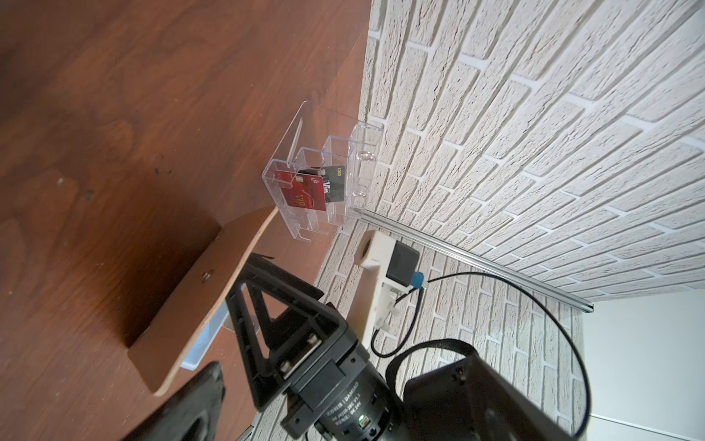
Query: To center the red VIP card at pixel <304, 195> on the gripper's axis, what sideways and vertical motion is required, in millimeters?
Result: left: 52 millimeters, then down: 21 millimeters
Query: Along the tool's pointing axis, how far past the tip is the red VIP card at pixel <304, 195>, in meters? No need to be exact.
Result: approx. 0.24 meters
